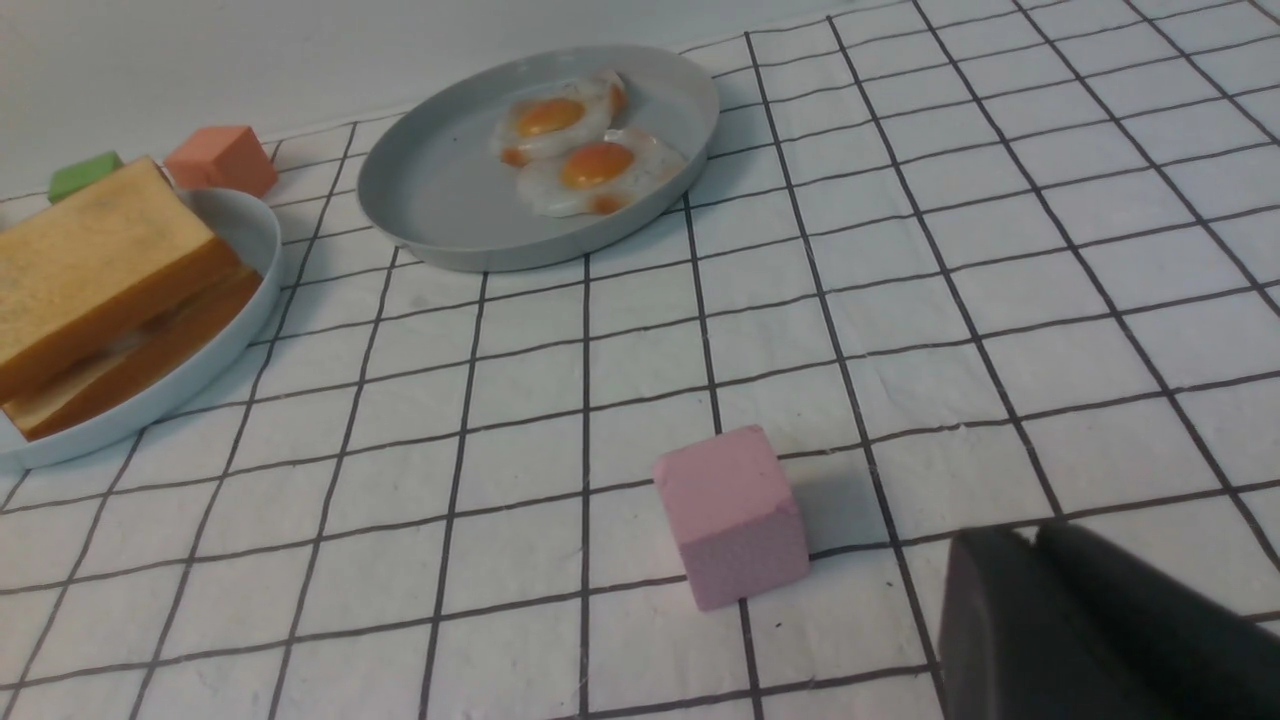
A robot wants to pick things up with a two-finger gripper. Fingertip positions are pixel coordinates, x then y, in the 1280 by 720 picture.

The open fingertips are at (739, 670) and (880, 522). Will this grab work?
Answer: No

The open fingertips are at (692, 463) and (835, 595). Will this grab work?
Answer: Yes

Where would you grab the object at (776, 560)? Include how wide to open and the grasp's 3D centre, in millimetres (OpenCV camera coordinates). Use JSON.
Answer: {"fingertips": [[644, 568], [825, 507]], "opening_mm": 58, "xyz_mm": [23, 49, 274]}

